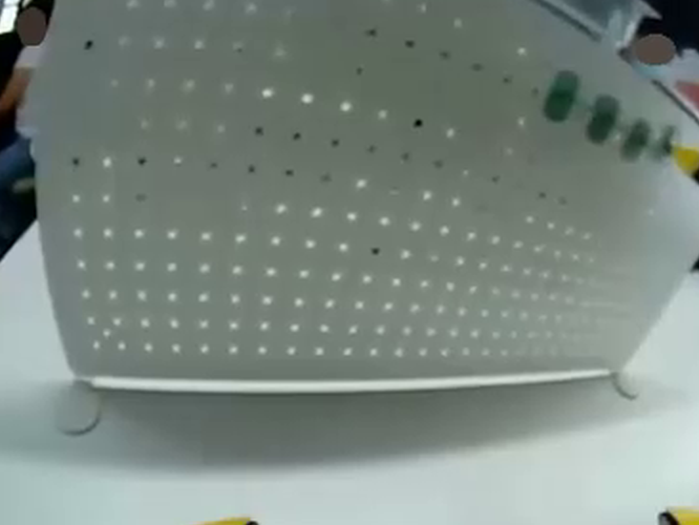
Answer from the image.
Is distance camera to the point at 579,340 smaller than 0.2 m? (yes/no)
no
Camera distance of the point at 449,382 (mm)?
about 419 mm
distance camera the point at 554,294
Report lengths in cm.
about 38.3 cm
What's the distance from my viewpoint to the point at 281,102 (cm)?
about 24.5 cm
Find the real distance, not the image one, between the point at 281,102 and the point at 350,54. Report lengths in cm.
about 5.1 cm
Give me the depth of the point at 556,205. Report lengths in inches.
about 12.7 in
